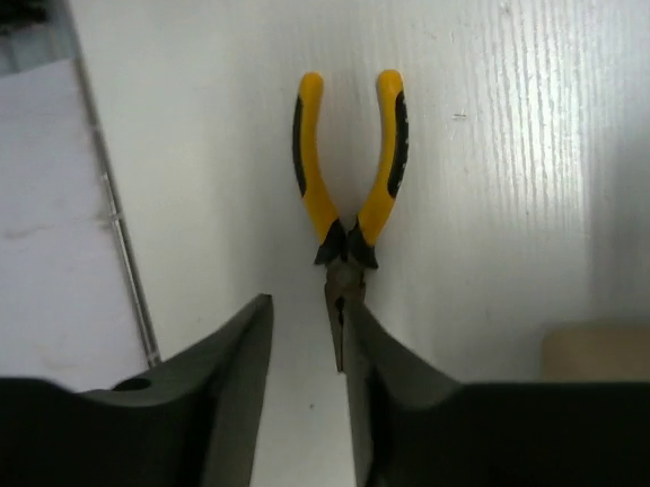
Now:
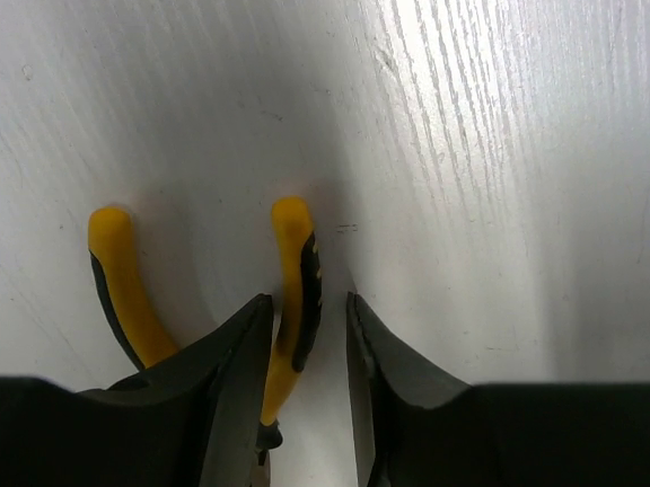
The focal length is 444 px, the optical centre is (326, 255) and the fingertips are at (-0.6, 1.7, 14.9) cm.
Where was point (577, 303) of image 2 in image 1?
[614, 206]
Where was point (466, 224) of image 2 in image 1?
[540, 127]
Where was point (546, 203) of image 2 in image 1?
[599, 120]
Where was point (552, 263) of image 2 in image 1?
[598, 165]
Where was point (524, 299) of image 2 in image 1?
[574, 193]
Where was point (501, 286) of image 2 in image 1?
[558, 179]
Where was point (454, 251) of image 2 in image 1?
[528, 146]
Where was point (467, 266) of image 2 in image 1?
[536, 159]
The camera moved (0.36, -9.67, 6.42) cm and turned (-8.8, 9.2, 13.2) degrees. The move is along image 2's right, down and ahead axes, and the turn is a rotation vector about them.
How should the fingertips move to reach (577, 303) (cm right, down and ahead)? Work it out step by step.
In image 1: (614, 206)
Lens distortion: small
With the camera's turn undone = (614, 206) rotated by (8.8, -9.2, -13.2) degrees = (506, 88)
Parallax in y = 88 - 303 = -215 px
Pixels from centre = 88 - 255 = -167 px
Depth = (focal length · move down - pixels from centre · move ahead) / parallax = (444 · (-9.67) - (-167) · 6.42) / (-215) = (-4293.48 - (-1072.14)) / (-215) = -3221.34 / (-215) = 15.0 cm
Right of the camera = (x - centre x) · depth / focal length = (577 - 326) · 15.0 / 444 = 8.5 cm
Down from the camera = (y - centre y) · depth / focal length = (303 - 255) · 15.0 / 444 = 1.6 cm
Offset = (right, down, depth) - fingertips = (8.5, 1.6, 15.0) - (-0.6, 1.7, 14.9) = (9.1, -0.1, 0.1) cm
Would the fingertips close on that exact spot? no
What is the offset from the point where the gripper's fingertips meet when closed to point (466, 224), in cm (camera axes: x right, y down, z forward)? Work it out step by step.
In image 1: (540, 127)
Lens distortion: small
With the camera's turn undone = (540, 127) rotated by (8.8, -9.2, -13.2) degrees = (427, 21)
Parallax in y = 21 - 224 = -203 px
Pixels from centre = 21 - 255 = -234 px
Depth = (focal length · move down - pixels from centre · move ahead) / parallax = (444 · (-9.67) - (-234) · 6.42) / (-203) = (-4293.48 - (-1502.28)) / (-203) = -2791.2 / (-203) = 13.7 cm
Right of the camera = (x - centre x) · depth / focal length = (466 - 326) · 13.7 / 444 = 4.3 cm
Down from the camera = (y - centre y) · depth / focal length = (224 - 255) · 13.7 / 444 = -1.0 cm
Offset = (right, down, depth) - fingertips = (4.3, -1.0, 13.7) - (-0.6, 1.7, 14.9) = (4.9, -2.7, -1.2) cm
Would the fingertips close on that exact spot? no
